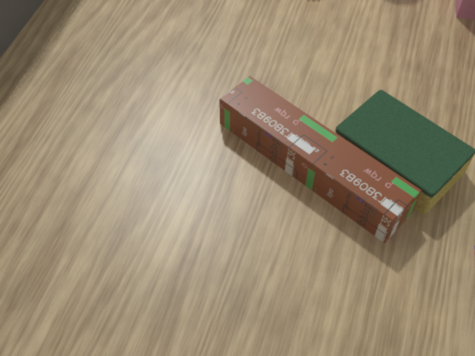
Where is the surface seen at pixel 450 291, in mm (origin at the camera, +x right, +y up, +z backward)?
(177, -95, -538)

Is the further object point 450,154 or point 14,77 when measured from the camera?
point 14,77

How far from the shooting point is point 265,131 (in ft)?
1.94

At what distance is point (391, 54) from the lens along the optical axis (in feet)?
2.31

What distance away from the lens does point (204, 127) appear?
0.64 meters

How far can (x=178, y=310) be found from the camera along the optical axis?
526 millimetres

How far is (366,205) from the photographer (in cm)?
54.8

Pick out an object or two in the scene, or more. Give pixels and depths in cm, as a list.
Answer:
- box (319, 158): 57.2 cm

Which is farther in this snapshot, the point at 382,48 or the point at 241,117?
the point at 382,48

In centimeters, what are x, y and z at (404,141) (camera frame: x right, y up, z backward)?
(15.1, 3.3, -58.8)

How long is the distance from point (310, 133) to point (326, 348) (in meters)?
0.19

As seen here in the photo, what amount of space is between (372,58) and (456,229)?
8.70 inches

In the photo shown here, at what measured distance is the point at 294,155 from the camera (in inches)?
22.84

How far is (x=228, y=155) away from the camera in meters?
0.62

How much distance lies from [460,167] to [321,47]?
0.22 meters

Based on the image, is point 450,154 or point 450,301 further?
point 450,154

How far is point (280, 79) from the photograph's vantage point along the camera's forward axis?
0.68 m

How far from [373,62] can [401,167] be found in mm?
169
